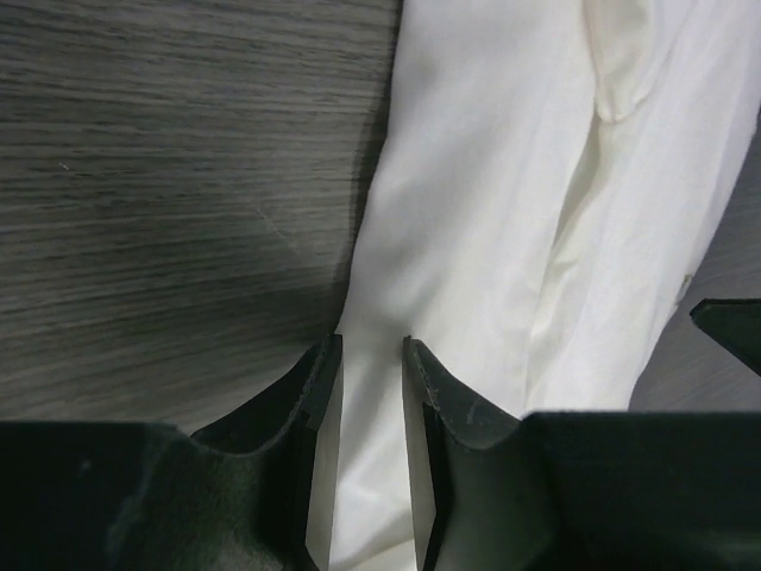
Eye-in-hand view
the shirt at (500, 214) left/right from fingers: 4.5 centimetres right
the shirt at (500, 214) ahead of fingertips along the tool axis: 4.2 centimetres
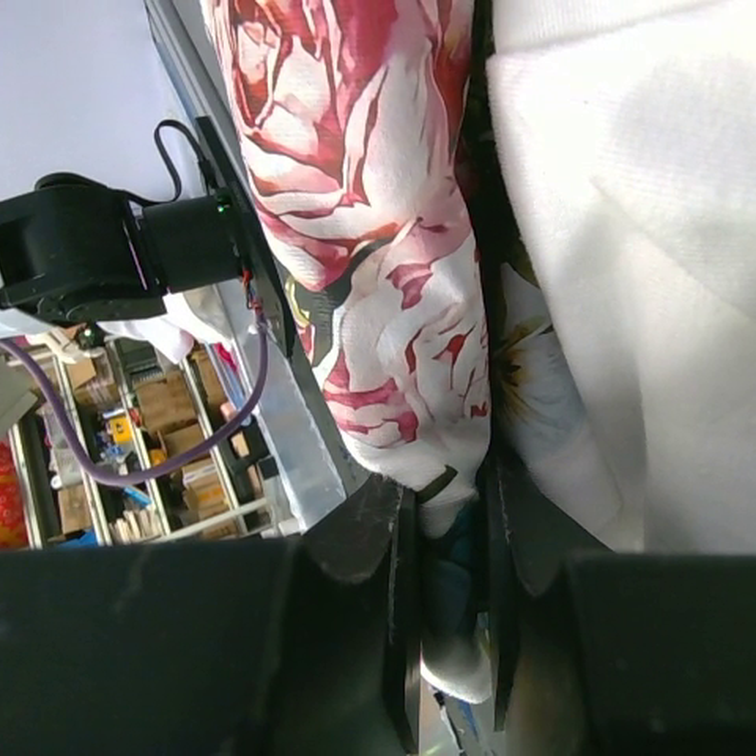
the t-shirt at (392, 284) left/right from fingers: 0.9 centimetres left
